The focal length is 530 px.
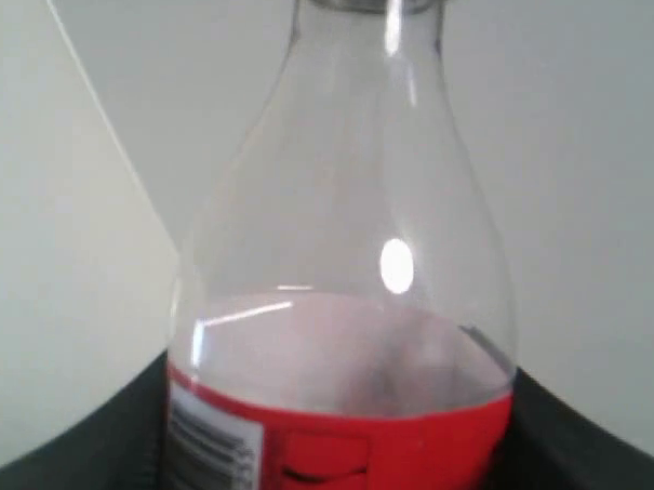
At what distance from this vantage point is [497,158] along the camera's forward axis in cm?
42.1

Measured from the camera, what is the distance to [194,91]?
1.960ft

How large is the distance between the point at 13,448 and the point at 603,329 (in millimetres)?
628

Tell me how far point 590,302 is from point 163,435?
16.66 inches

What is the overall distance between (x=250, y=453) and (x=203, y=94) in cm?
56.5

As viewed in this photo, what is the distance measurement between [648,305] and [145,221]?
2.084ft

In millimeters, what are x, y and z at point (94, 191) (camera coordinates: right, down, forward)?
(-317, -73, 732)

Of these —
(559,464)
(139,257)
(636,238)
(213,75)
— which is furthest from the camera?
(139,257)

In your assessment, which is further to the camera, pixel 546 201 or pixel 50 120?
pixel 50 120

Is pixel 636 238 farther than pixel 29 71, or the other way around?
pixel 29 71

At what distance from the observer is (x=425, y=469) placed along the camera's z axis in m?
0.076

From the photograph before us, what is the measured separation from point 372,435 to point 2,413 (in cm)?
68.2

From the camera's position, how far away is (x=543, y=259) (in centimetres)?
44.2

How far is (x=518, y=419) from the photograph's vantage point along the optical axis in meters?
0.083

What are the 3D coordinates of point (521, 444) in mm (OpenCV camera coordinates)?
(29, 29, 80)

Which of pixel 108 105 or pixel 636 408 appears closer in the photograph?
pixel 636 408

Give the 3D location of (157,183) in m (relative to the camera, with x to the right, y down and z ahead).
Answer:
(-0.227, -0.083, 0.713)

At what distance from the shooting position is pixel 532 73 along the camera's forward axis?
1.244ft

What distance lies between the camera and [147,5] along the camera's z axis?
1.881 ft

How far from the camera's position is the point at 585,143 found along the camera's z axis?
0.379 m

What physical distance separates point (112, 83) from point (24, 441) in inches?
17.36

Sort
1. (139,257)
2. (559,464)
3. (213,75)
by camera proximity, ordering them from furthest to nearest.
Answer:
(139,257), (213,75), (559,464)

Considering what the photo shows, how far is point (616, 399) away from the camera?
46.5 cm
